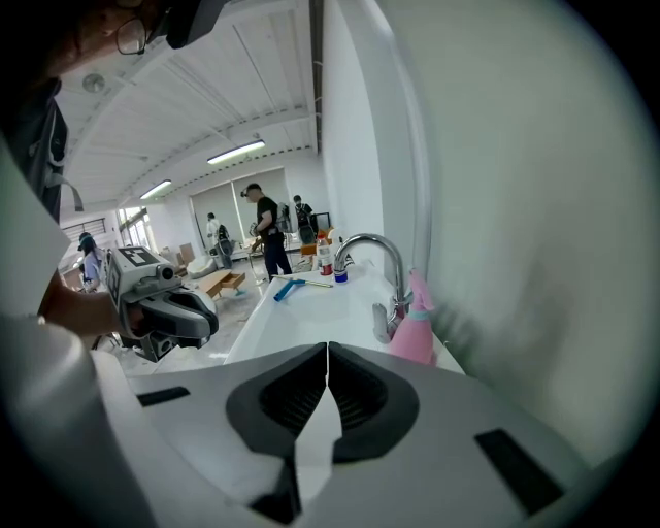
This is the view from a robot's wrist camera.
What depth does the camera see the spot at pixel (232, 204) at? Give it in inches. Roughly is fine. Roughly 156 in from the viewpoint.
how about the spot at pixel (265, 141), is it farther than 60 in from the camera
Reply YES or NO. YES
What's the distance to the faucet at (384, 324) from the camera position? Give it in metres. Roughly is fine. Roughly 0.28 m from the viewpoint.
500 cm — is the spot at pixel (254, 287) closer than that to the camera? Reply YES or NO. YES
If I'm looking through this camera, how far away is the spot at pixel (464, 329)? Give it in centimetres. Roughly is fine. Depth: 38 cm.
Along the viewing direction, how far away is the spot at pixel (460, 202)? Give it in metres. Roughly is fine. Estimated at 0.35 m.
